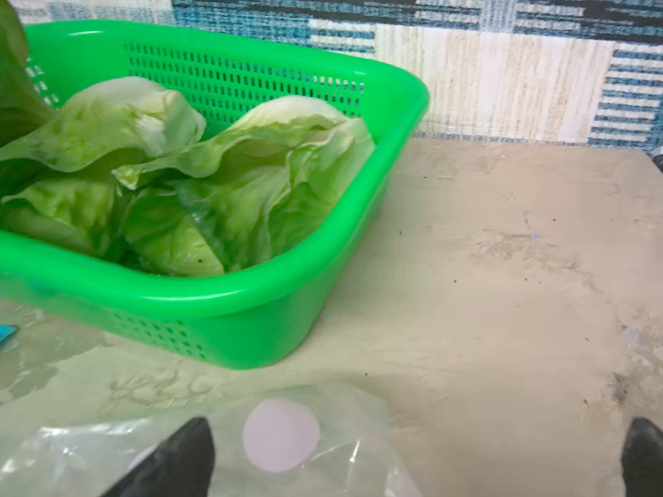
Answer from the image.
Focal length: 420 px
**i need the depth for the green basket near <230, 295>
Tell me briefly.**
Looks like 6.9 inches.

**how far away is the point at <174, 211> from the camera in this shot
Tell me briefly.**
Roughly 10.0 inches from the viewpoint.

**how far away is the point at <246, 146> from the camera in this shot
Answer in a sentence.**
I'd say 9.0 inches.

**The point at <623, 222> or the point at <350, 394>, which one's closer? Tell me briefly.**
Closer: the point at <350, 394>

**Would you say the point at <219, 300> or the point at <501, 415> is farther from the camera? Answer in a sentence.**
The point at <501, 415>, it's more distant.

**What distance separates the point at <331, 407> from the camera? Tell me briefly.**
Depth: 9.4 inches.

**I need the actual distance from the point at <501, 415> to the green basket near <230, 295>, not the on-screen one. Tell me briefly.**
Just about 6.2 inches.

